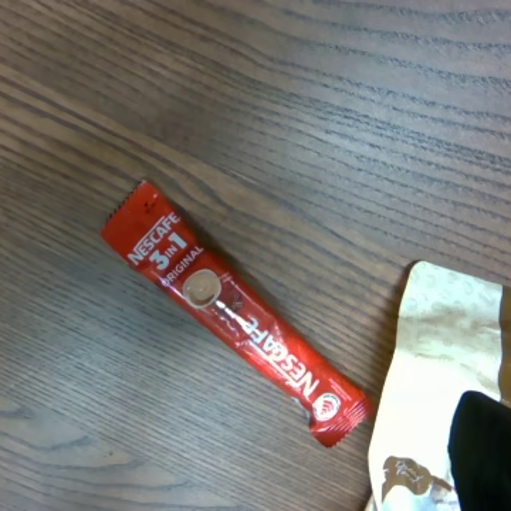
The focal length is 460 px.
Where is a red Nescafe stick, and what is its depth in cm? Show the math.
Pixel: (148, 234)
Opposite edges: (122, 206), (349, 430)
Span in the image = sqrt((349 - 122)**2 + (430 - 206)**2) = 319 px
Real span ~ 15.5 cm
Distance from the camera = focal length * real span / span in the image = 460 * 15.5 / 319 = 22.4 cm
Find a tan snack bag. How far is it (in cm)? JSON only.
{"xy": [497, 341], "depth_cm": 20.5}
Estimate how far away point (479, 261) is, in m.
0.207
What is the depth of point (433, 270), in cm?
20.9
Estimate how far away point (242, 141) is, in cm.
20.2
